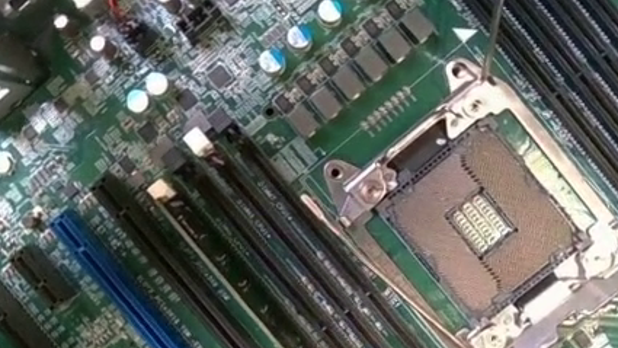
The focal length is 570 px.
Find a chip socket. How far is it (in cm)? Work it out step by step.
Position in the image: (476, 214)
Edges: (432, 163), (534, 284)
Size in pixels = sqrt((534 - 432)^2 + (284 - 163)^2) = 158 px
True size ≈ 5.7 cm
Distance from the camera = focal length * true size / size in pixels = 570 * 5.7 / 158 = 20.6 cm
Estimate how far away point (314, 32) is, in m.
0.205
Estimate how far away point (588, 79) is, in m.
0.196
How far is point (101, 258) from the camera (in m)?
0.206
